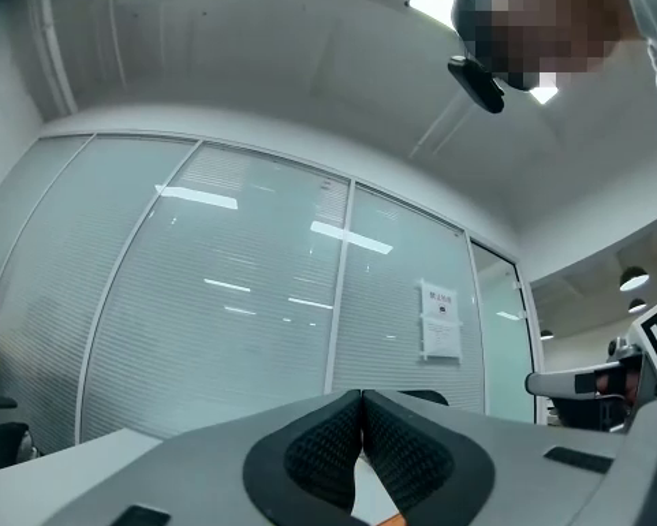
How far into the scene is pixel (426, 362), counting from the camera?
104.0 cm

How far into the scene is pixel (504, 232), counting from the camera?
207.6 cm

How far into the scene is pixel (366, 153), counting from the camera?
181.0 cm

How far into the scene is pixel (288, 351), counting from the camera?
89.3 cm

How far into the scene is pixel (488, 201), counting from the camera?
225.9 cm

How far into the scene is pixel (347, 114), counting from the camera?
209.0 cm

